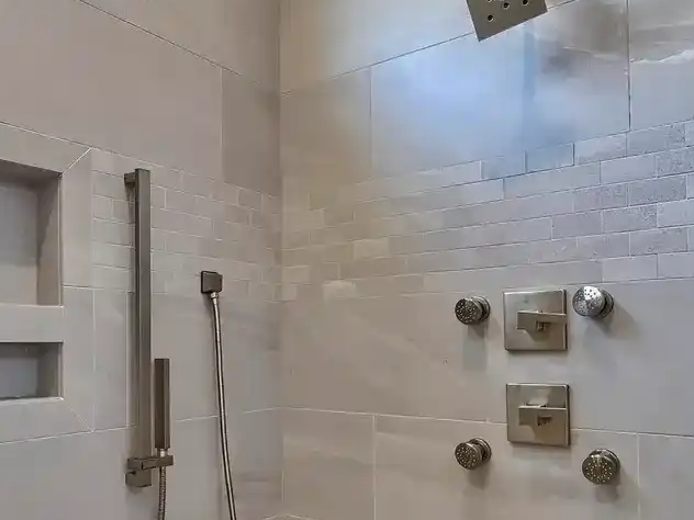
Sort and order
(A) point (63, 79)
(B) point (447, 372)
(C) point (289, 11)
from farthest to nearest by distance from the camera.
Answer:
(C) point (289, 11)
(B) point (447, 372)
(A) point (63, 79)

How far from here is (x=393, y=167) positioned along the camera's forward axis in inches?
70.5

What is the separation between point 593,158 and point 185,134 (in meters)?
0.89

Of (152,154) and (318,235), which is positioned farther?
(318,235)

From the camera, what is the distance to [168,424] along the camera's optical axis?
61.5 inches

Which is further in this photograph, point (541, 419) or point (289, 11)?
point (289, 11)

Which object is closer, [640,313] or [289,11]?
[640,313]

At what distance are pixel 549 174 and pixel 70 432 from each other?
3.59ft

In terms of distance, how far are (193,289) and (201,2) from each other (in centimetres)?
70

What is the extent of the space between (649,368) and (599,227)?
0.28 metres

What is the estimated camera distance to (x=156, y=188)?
1.61m

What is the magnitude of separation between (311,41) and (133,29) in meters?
0.54

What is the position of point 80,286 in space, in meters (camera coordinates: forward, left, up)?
(1.41, 0.53, -0.05)

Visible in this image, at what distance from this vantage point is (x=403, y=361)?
1735 millimetres

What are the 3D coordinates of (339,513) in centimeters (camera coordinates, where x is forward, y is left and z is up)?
(183, 2, -64)

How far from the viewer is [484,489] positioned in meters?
1.60

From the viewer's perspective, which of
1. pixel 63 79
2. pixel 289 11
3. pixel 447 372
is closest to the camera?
pixel 63 79

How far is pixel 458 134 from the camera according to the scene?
169 cm

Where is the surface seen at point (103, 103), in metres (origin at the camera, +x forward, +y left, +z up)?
(1.50, 0.51, 0.33)

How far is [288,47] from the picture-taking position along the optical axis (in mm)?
2002

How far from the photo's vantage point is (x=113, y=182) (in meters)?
1.51

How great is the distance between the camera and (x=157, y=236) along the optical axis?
5.28ft

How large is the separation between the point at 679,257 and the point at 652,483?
0.42 metres
